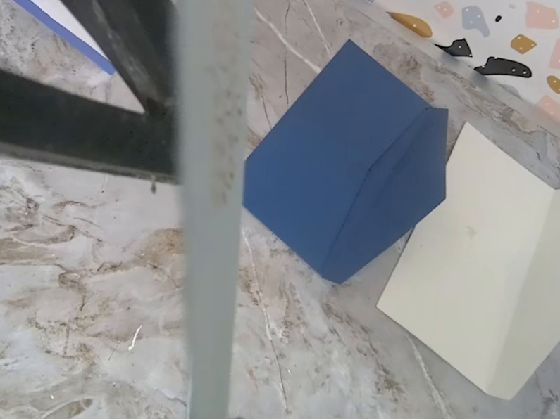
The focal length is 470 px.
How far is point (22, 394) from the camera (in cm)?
32.2
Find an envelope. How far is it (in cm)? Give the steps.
Pixel: (344, 172)
Opposite edges: (287, 110), (417, 222)
Apparent span = √((417 − 287)² + (222 − 110)²) = 172 px
Real span ≈ 14.9 cm
Depth = focal length × real span ÷ apparent span = 470 × 14.9 ÷ 172 = 40.7 cm
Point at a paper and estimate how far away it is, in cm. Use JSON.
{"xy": [494, 283], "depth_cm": 42.7}
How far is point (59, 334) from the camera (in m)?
0.340
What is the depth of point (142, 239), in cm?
37.8
